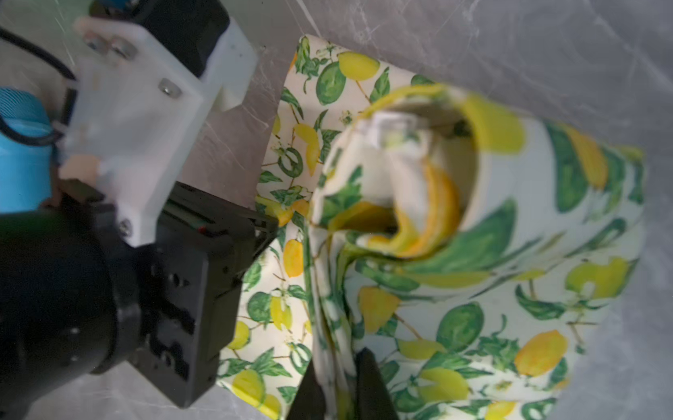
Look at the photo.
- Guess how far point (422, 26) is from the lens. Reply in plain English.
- The distance between the lens and point (422, 26) is 7.0in.
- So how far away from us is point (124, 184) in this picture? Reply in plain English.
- The distance from the camera to point (124, 184) is 3.9in.
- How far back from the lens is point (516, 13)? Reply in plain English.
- Point (516, 13) has a depth from the camera of 6.5in.
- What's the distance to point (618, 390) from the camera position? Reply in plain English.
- The distance from the camera to point (618, 390) comes out to 5.9in.
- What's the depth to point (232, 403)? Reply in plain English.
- The estimated depth of point (232, 403) from the camera is 8.6in.
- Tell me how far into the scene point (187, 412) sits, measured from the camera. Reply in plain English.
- In this image, the depth of point (187, 412) is roughly 9.0in.
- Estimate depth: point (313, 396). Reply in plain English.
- The picture puts point (313, 396) at a depth of 2.8in.
